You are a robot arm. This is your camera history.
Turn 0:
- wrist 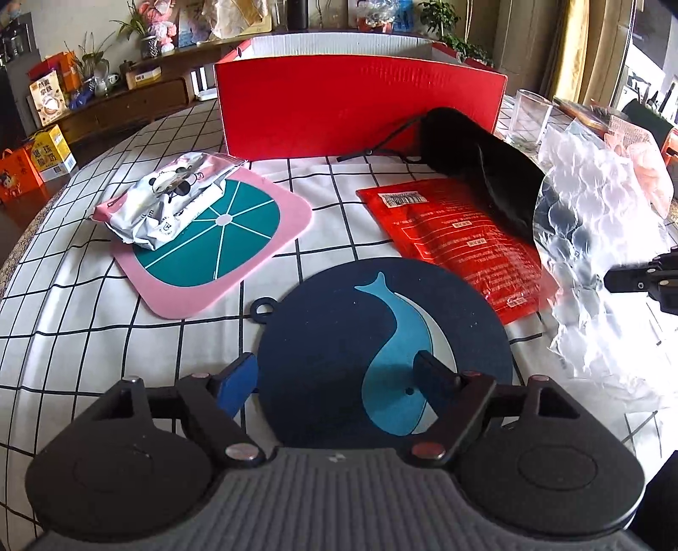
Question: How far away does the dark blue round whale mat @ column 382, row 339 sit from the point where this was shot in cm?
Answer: 17.2

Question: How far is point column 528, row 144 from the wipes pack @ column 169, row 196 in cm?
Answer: 43.0

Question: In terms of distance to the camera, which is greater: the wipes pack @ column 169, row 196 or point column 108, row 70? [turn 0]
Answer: point column 108, row 70

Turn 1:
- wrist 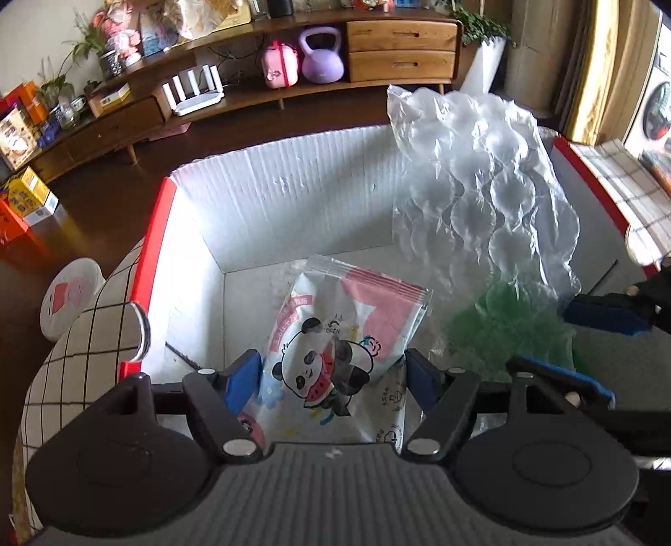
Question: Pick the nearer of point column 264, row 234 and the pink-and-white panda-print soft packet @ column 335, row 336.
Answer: pink-and-white panda-print soft packet @ column 335, row 336

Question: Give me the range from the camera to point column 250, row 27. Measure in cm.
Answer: 98.3

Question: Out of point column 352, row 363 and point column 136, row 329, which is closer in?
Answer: point column 352, row 363

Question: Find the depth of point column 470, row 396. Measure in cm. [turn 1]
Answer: 8.2

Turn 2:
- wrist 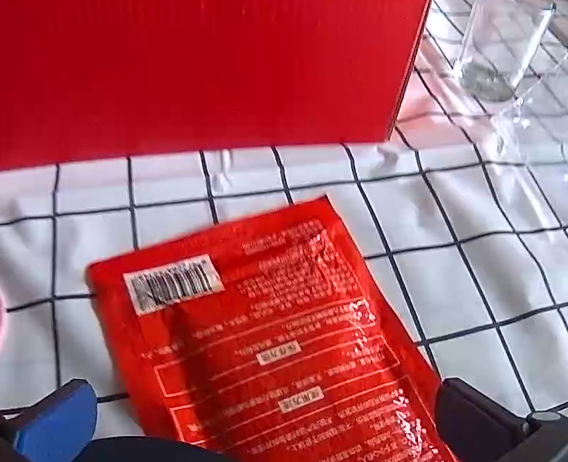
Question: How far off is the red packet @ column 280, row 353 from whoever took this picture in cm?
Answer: 20.2

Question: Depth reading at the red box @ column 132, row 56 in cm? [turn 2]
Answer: 21.3

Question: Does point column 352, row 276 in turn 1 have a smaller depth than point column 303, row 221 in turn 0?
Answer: Yes

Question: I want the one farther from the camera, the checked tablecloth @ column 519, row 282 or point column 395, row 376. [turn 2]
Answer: checked tablecloth @ column 519, row 282

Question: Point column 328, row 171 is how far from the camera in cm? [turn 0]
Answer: 28.0

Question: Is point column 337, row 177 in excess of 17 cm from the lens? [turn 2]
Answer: Yes

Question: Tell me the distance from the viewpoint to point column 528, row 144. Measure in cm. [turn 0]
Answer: 34.4

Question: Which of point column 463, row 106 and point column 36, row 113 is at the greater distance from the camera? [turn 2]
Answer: point column 463, row 106

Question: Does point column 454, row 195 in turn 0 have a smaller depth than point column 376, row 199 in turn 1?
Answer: No

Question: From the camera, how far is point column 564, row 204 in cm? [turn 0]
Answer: 20.4

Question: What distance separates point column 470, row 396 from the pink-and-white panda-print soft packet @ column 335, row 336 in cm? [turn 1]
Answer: 7.4

